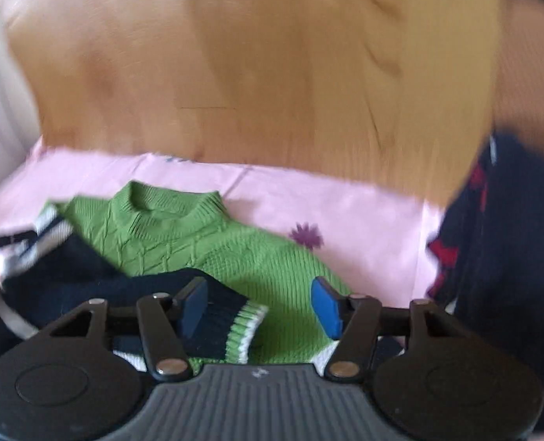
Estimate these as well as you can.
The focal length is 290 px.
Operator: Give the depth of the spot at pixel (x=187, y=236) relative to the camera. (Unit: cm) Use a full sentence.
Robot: From where the picture was taken, the spot at pixel (x=187, y=236) is about 26.7 cm away.
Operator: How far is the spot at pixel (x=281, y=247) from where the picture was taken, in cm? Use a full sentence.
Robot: Looking through the camera, the spot at pixel (x=281, y=247) is about 22.3 cm away.
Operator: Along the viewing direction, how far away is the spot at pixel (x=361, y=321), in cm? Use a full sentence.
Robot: From the lens, the spot at pixel (x=361, y=321) is about 8.1 cm away.
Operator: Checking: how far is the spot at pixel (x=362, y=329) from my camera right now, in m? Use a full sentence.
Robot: In camera coordinates, the spot at pixel (x=362, y=329) has a depth of 0.076 m.
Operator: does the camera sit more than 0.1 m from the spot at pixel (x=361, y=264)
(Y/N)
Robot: Y
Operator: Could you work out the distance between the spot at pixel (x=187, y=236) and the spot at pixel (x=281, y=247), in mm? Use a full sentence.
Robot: A straight line from the spot at pixel (x=187, y=236) to the spot at pixel (x=281, y=247) would be 98 mm long.
